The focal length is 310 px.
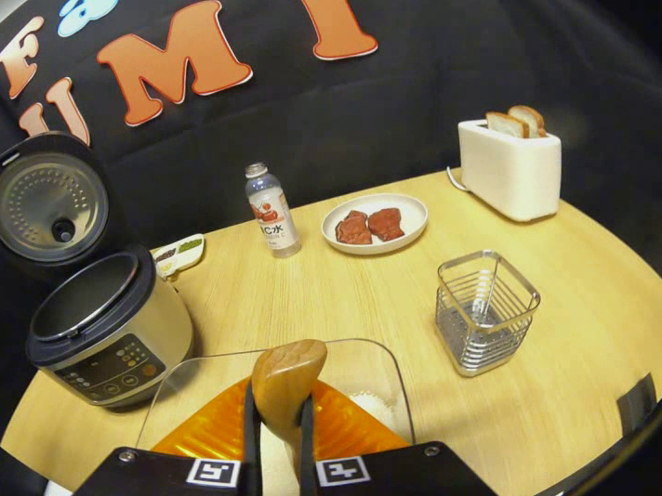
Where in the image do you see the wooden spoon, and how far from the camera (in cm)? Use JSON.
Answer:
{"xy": [286, 372], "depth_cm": 10.8}

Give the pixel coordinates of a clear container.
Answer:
[179,381]

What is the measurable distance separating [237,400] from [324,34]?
780 millimetres

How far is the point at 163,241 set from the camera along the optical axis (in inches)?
31.49

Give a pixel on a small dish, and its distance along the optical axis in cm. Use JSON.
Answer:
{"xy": [179, 253], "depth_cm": 68.5}

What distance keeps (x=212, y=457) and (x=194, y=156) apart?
29.89 inches

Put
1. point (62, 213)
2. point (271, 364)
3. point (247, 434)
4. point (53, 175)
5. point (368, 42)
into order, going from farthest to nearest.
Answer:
point (368, 42) → point (62, 213) → point (53, 175) → point (271, 364) → point (247, 434)

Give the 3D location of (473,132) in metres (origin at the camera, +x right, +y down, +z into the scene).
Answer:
(0.277, -0.239, 0.475)

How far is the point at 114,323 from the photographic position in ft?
0.78

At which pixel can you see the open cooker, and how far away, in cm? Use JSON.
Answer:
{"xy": [110, 339], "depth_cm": 23.2}

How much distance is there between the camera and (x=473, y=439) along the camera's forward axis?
19.2 centimetres

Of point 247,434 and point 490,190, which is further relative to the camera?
point 490,190

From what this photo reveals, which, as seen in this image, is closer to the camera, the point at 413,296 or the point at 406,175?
the point at 413,296

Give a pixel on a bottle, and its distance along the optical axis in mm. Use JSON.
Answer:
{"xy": [271, 209], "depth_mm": 511}

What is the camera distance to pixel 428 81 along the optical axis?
2.067 feet

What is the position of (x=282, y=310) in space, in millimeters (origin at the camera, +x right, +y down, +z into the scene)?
(-70, 105, 426)

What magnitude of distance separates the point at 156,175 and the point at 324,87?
1.665 feet

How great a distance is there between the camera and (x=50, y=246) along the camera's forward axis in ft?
1.03

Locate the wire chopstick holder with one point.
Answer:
(481, 311)

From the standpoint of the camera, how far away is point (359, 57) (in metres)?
0.58

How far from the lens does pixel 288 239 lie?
1.809 feet

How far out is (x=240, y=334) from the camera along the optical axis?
393 millimetres

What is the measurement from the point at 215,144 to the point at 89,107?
1.314 feet
